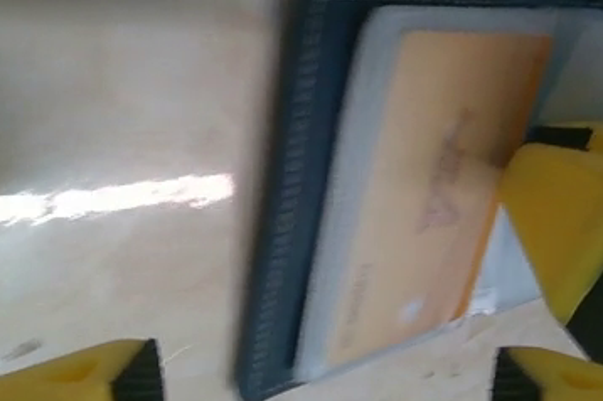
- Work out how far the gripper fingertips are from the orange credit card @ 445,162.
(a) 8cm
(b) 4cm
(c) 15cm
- (a) 8cm
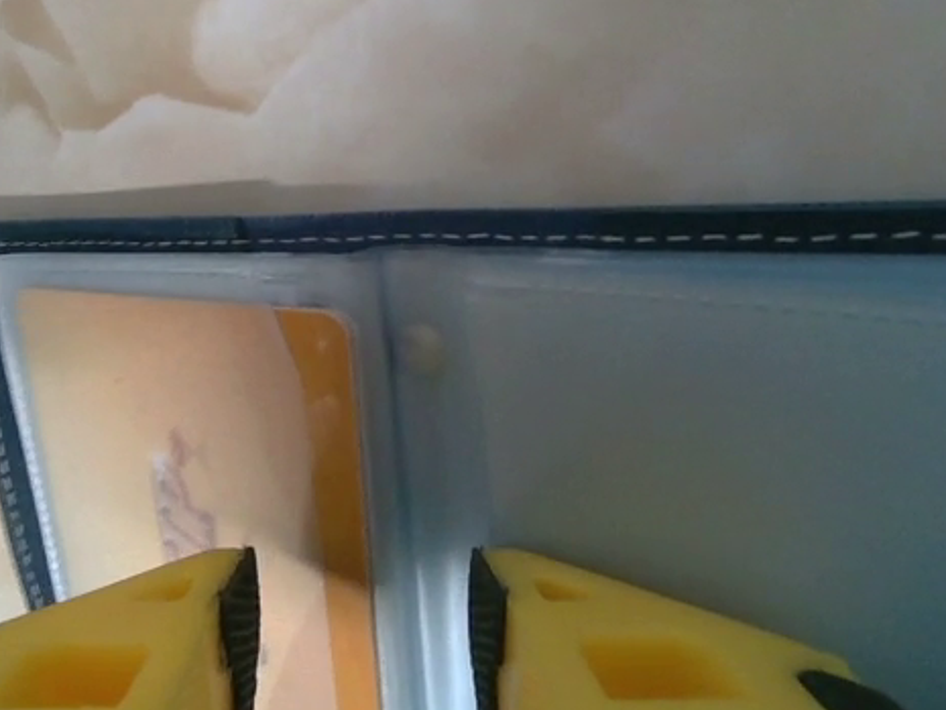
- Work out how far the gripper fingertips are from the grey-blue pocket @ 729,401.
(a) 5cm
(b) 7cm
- (a) 5cm
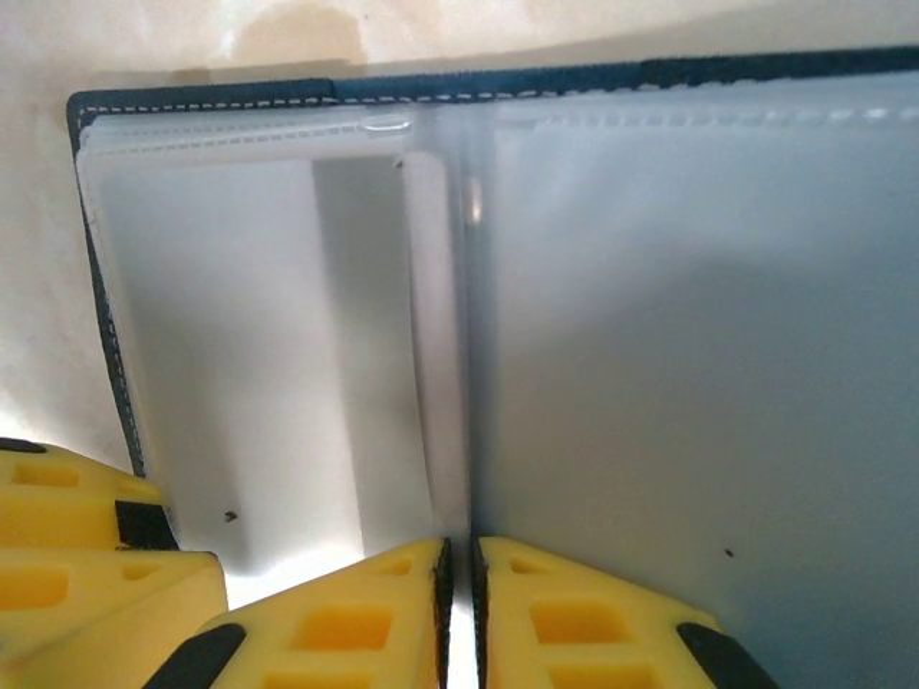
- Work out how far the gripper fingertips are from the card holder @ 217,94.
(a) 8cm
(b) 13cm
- (a) 8cm
